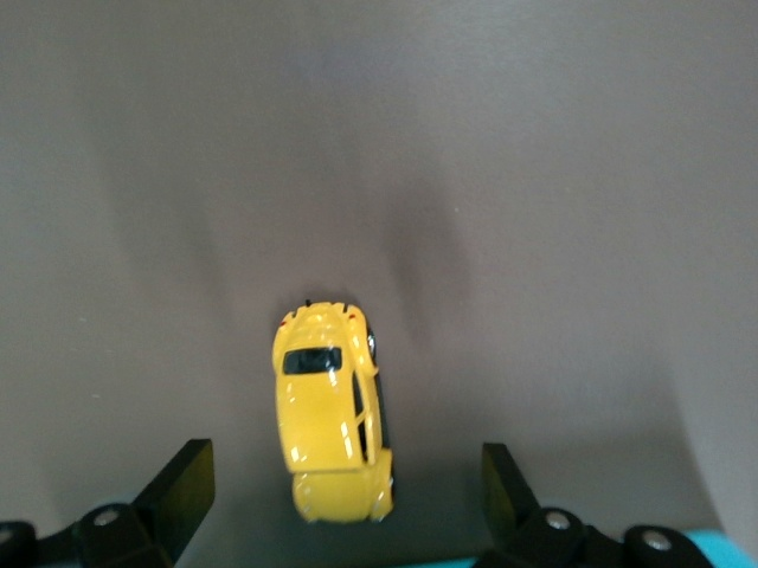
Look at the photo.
Can you estimate how long the car at [333, 437] is? A rough figure will do.
approx. 4 inches
Set the gripper width for the car at [333, 437]: how wide is it? A rough figure will do.
approx. 2 inches
What distance separates the car at [333, 437] from the camera? A rough figure will do.
approx. 8 inches
